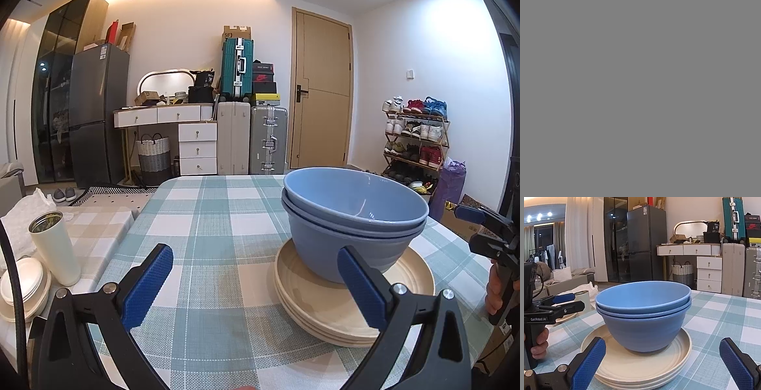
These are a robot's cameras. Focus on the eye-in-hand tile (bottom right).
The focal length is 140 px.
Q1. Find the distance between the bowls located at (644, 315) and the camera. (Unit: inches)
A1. 7.1 inches

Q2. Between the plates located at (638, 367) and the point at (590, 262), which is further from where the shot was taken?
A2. the point at (590, 262)

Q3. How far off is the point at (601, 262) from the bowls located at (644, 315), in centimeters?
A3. 352.6 centimeters

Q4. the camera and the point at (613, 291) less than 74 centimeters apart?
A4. yes

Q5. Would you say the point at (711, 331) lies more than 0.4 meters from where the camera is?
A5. no

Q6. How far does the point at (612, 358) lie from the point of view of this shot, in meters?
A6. 0.255 meters

